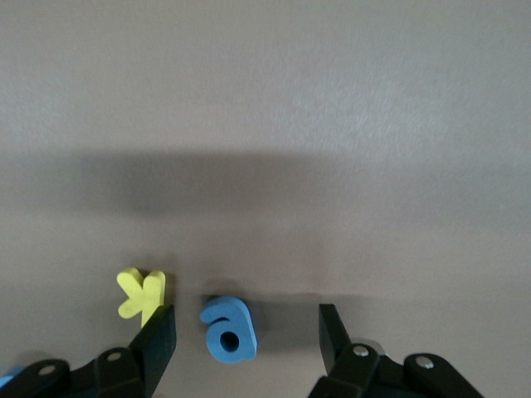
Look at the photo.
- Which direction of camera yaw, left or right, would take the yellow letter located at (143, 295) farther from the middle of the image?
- Right.
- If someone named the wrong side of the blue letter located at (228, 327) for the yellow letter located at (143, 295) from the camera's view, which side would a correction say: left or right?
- Left.
